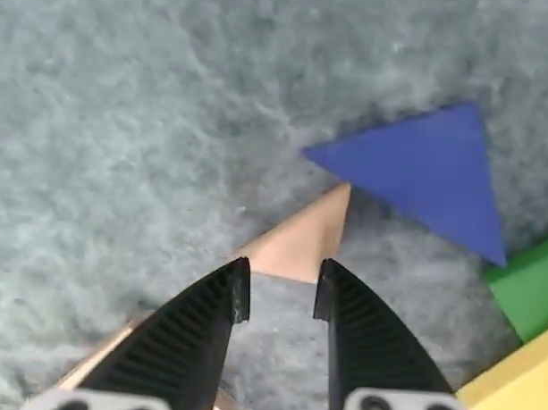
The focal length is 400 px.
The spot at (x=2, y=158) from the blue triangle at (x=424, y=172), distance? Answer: It comes to 13.8 centimeters.
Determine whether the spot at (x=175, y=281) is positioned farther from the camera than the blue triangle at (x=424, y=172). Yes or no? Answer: Yes.
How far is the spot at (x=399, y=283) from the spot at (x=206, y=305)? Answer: Best guess: 6.6 centimeters.
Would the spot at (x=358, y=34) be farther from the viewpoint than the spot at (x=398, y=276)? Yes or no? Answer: No.
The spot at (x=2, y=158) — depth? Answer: The spot at (x=2, y=158) sits about 13.9 centimeters away.
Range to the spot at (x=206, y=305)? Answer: 10.4 centimeters, roughly.
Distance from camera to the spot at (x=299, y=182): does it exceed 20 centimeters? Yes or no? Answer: No.
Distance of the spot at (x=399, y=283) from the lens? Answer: The spot at (x=399, y=283) sits about 13.4 centimeters away.
